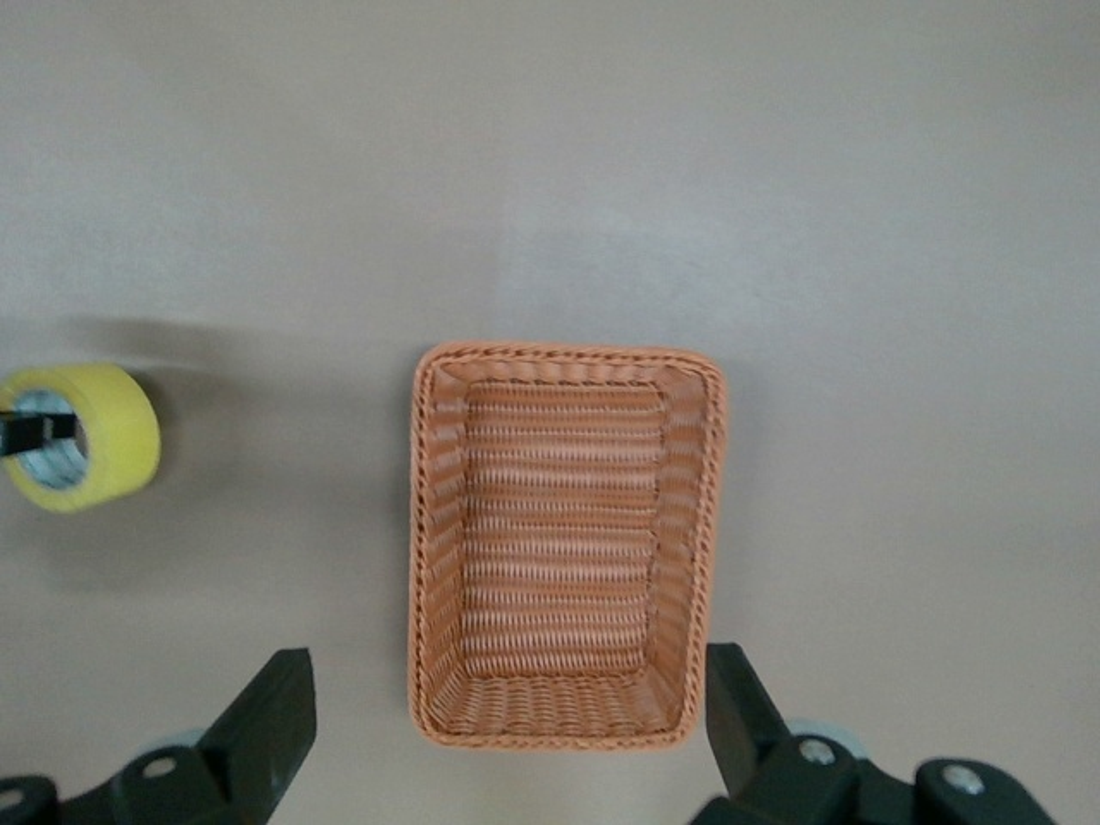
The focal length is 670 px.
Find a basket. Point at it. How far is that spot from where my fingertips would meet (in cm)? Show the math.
Where the fingertips would meet: at (510, 657), depth ≈ 16.4 cm
Basket: at (566, 542), depth ≈ 59.5 cm
Ahead = object depth - fingertip depth = 59.5 - 16.4 = 43.1 cm
Right of the fingertips ≈ 2.2 cm
Down from the fingertips ≈ 5.4 cm
Straight-line distance = √(ahead² + right² + down²) = √(43.1² + 2.2² + 5.4²) = 43.5 cm
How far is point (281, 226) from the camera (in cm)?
55.7
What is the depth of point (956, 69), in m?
0.548
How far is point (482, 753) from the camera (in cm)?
62.4
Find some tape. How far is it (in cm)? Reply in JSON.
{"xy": [78, 440], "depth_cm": 52.6}
